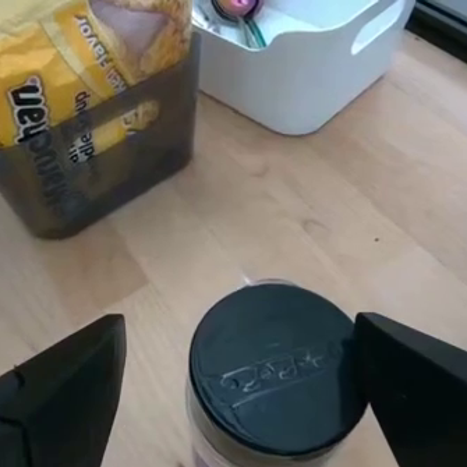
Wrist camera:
[request] what sideways move puts the gripper in line with the black lid at (271, 354) (millimeters)?
[reply] right: 7 millimeters
